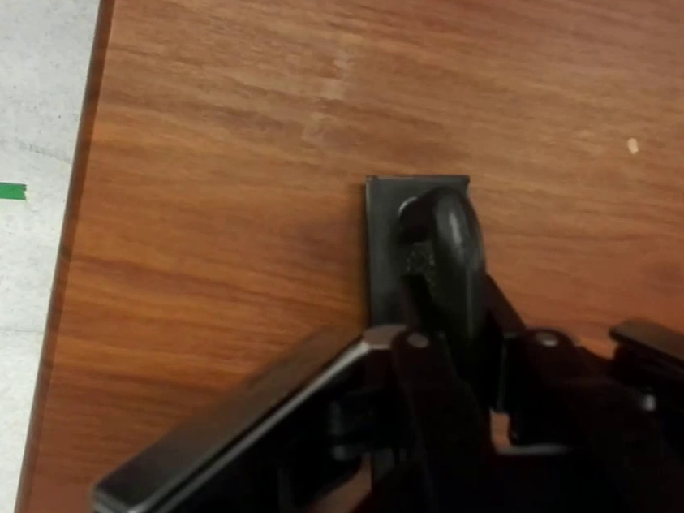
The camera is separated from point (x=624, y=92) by 216 millimetres.
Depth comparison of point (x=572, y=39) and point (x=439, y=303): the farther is point (x=572, y=39).
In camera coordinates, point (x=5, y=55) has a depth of 859 millimetres.
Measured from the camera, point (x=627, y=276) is 220 millimetres away.
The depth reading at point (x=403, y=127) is 204 millimetres.
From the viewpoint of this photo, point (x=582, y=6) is 212 millimetres away.
